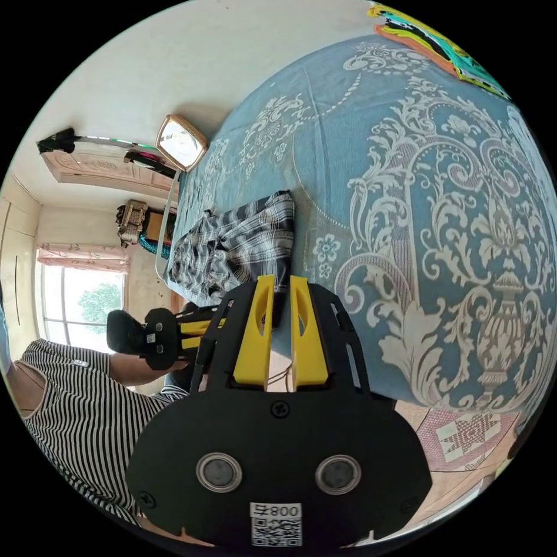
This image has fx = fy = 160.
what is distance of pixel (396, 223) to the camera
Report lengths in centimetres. 18.4
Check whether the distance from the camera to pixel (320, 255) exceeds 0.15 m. Yes.
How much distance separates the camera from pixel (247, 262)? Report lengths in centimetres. 38.7
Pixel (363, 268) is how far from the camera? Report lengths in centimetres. 21.5
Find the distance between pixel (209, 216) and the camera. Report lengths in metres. 0.643
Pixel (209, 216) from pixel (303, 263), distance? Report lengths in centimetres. 54.8
